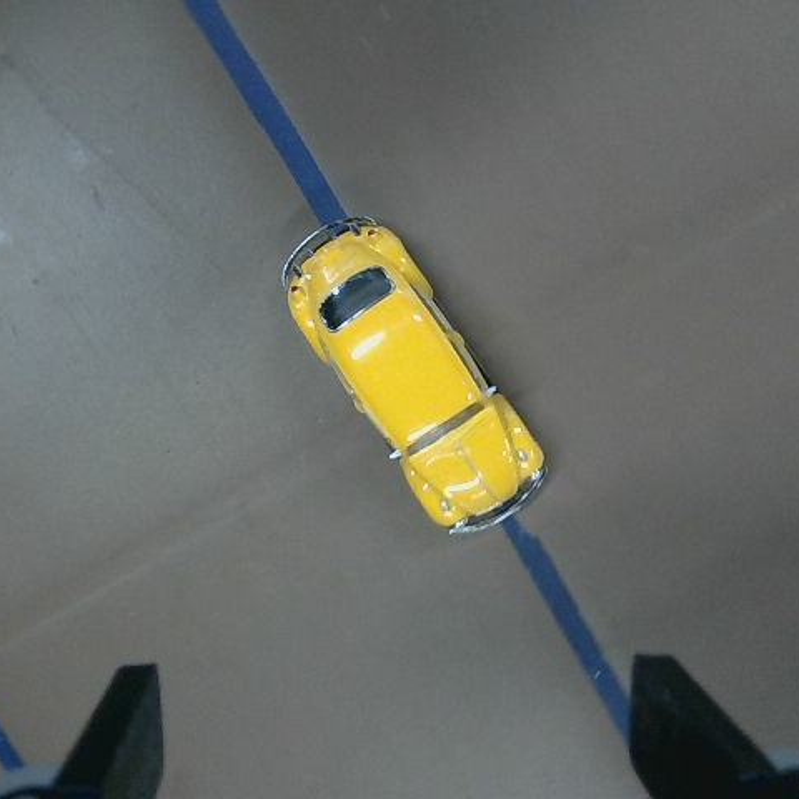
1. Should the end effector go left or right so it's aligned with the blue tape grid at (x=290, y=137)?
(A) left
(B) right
(A) left
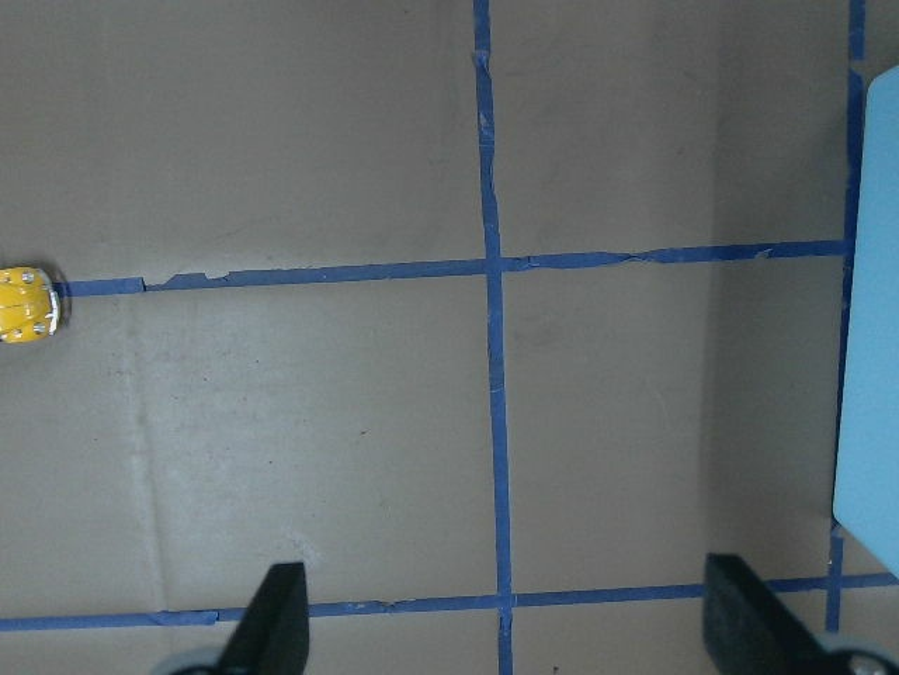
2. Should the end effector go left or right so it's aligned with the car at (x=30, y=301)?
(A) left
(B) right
(A) left
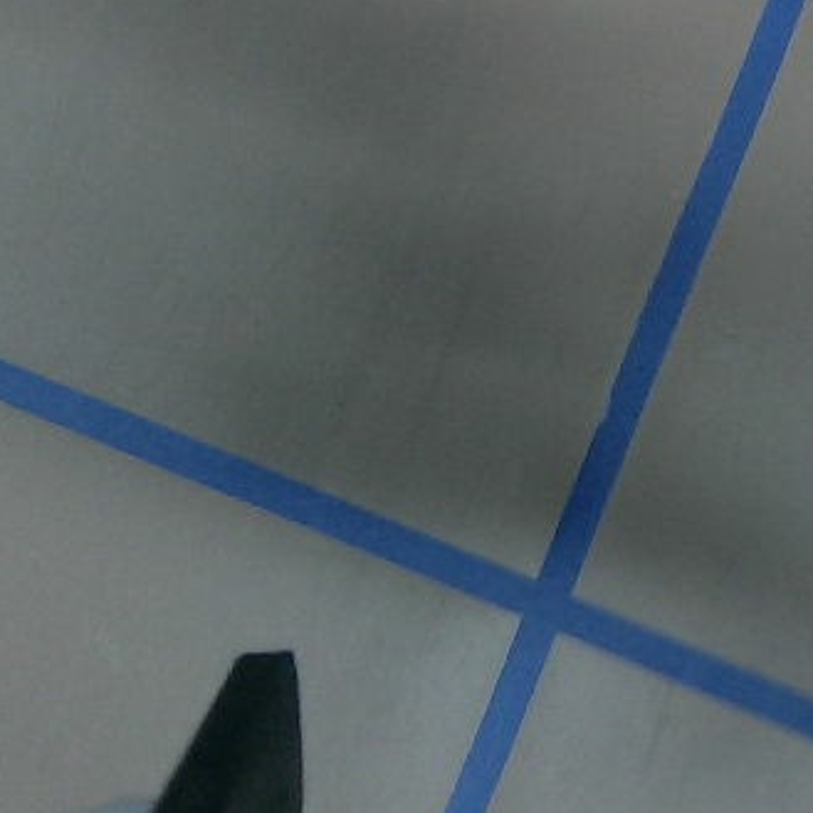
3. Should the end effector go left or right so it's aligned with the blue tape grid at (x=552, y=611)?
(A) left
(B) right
(A) left
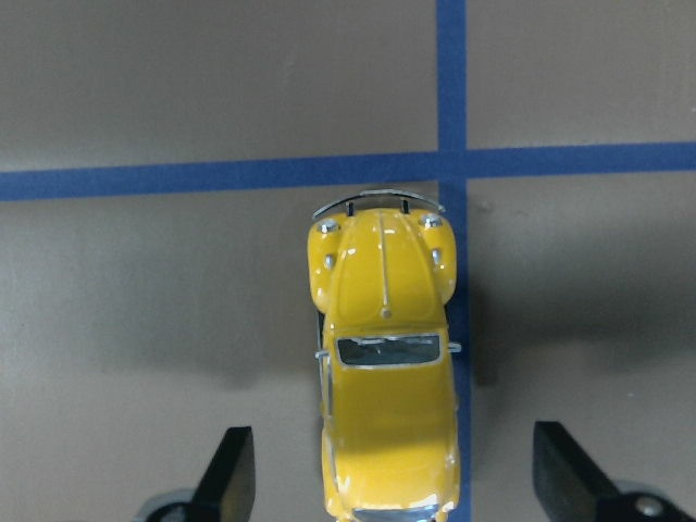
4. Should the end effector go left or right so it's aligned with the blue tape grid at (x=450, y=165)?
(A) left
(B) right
(B) right
